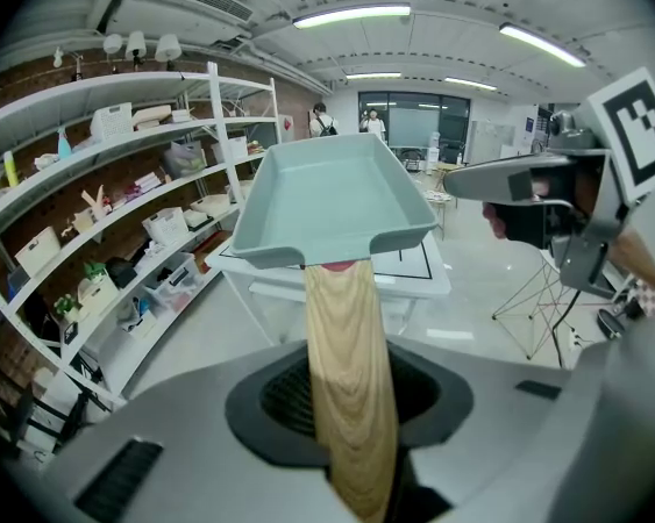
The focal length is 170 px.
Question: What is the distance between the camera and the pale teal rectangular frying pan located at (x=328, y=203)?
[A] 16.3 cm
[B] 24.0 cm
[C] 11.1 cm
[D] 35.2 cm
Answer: A

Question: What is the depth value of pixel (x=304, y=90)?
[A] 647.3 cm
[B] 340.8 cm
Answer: B

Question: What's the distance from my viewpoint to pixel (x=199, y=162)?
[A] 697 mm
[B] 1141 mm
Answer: B

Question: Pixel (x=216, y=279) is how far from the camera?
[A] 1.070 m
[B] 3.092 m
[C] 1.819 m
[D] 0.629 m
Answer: C

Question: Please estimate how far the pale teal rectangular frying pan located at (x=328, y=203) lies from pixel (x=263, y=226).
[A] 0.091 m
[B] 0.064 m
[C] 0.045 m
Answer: B

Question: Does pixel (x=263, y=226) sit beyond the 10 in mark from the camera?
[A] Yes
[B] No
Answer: B

